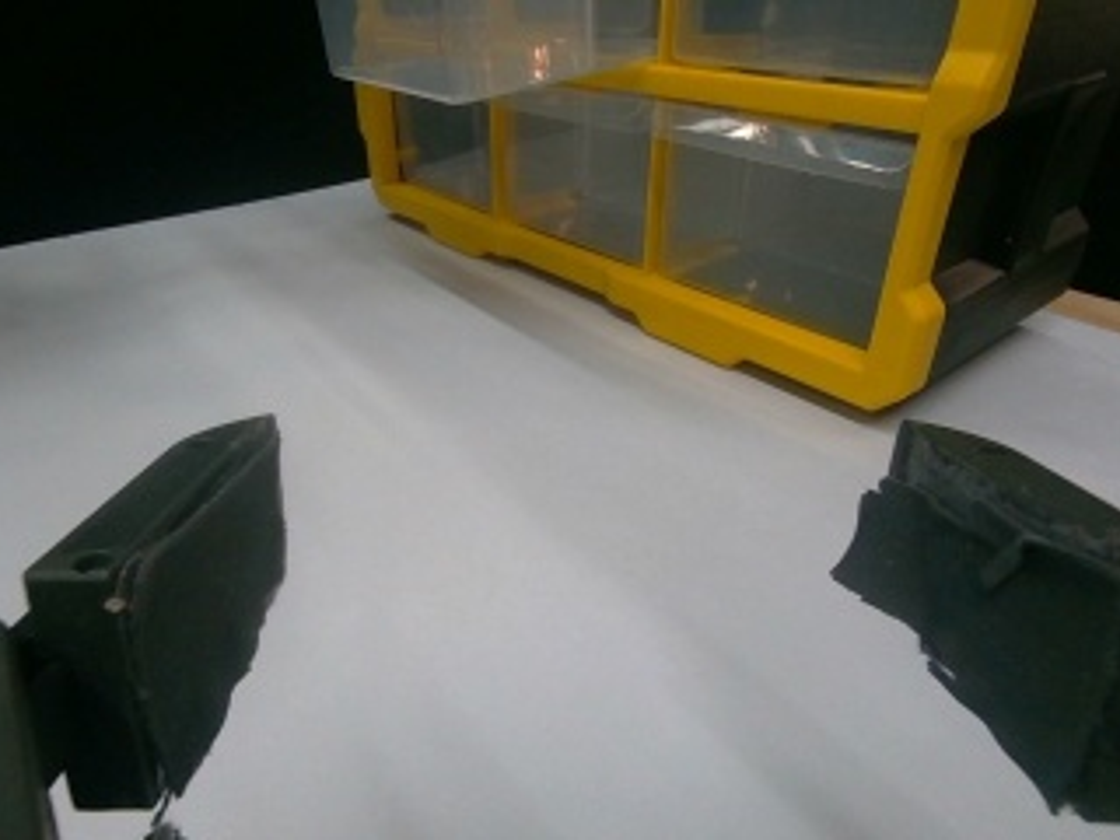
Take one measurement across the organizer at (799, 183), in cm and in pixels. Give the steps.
True size ≈ 38.9 cm
Edge pixels: (386, 204), (1076, 204)
Size in the image = 1076 − 386 = 690 px
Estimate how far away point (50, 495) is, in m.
0.28
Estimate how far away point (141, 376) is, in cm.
36.1
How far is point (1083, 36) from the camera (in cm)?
24.9
